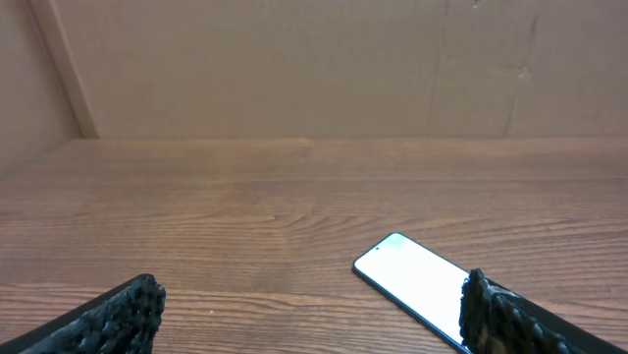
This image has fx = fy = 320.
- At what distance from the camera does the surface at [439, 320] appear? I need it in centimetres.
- approximately 26.4 cm
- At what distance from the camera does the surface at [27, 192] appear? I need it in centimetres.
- approximately 48.7 cm
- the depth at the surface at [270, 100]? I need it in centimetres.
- approximately 59.5 cm
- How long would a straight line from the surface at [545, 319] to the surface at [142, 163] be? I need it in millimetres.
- approximately 606 mm
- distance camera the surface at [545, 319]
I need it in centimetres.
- approximately 6.6 cm
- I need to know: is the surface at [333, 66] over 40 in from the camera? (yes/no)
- no
